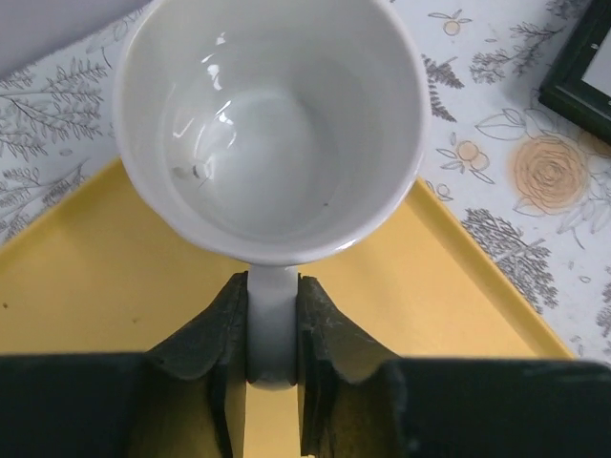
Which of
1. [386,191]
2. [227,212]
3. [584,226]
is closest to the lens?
[386,191]

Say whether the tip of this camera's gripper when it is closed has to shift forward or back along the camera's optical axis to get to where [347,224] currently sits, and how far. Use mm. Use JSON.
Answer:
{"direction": "back", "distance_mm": 38}

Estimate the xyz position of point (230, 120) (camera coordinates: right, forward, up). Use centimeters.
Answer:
(-2.6, 14.2, 3.8)

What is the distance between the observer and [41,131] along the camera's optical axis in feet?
0.64

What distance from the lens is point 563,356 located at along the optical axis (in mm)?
196

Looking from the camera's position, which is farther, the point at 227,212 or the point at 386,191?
the point at 227,212

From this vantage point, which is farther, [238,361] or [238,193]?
[238,193]

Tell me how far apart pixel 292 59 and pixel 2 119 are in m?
0.15

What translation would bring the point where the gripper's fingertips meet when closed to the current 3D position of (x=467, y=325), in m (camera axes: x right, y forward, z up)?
(0.087, 0.050, -0.026)

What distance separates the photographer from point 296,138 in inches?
5.68

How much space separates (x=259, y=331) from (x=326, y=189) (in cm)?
5.5

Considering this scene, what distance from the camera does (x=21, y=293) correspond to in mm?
182

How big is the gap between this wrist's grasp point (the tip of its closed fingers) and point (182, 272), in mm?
63

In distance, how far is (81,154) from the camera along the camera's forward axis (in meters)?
0.19

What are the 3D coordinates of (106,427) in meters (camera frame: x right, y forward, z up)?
(-0.015, 0.029, -0.015)

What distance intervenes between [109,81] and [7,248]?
0.09 m

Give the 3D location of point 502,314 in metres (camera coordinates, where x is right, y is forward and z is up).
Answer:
(0.095, 0.201, -0.041)

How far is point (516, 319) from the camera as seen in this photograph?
0.20m

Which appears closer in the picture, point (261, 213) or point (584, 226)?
point (261, 213)

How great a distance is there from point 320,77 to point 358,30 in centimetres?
2.0

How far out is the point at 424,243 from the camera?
7.93 inches

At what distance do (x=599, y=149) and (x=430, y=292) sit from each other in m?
0.12

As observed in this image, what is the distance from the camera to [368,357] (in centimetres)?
7.5

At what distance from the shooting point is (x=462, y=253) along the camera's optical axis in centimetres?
20.2

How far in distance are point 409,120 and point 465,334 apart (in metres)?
0.12

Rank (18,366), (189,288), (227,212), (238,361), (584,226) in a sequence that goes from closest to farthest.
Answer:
(18,366) → (238,361) → (227,212) → (189,288) → (584,226)

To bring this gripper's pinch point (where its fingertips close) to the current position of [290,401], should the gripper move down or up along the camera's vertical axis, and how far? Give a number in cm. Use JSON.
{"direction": "down", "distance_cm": 5.9}
